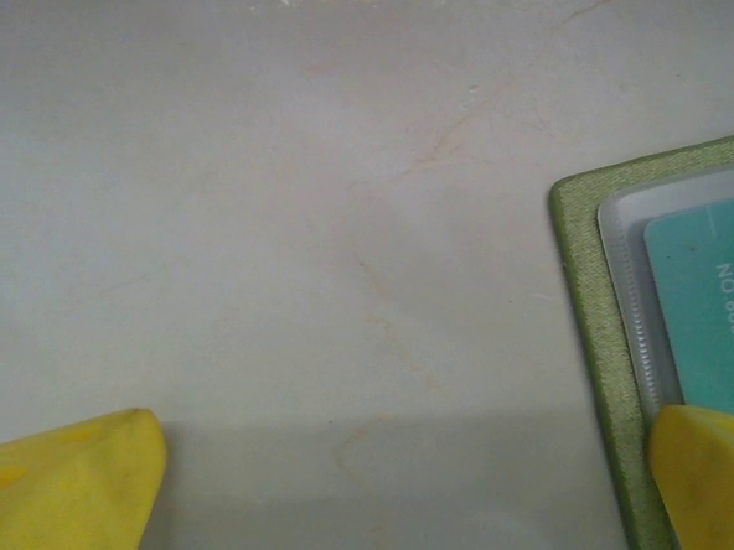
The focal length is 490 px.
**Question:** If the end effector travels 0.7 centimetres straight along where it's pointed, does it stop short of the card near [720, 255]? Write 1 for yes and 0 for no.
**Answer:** 1

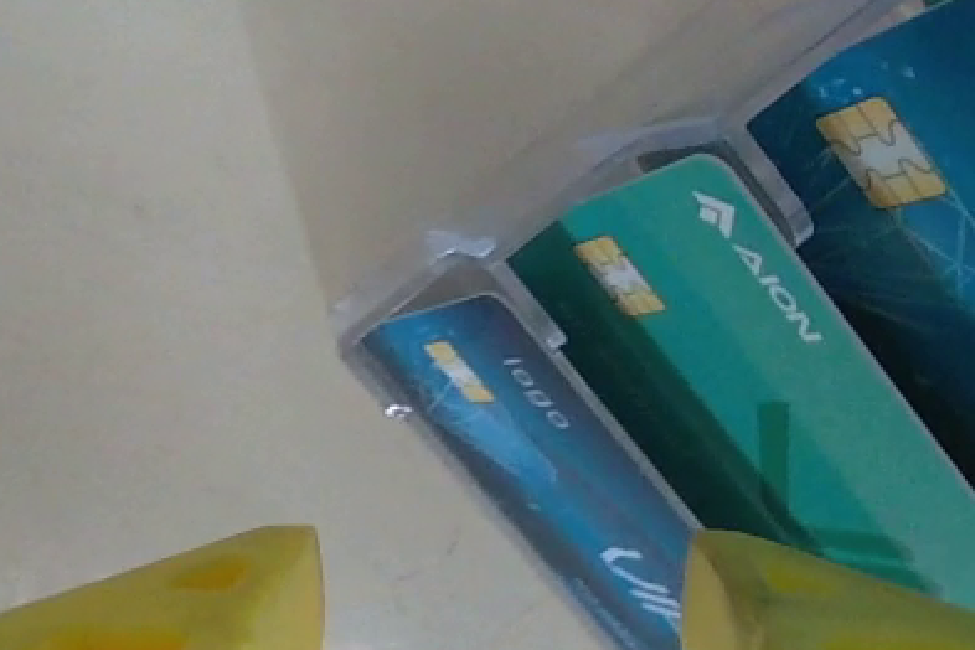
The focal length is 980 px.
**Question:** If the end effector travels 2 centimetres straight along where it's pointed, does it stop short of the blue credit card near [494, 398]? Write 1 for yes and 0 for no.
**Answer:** 1

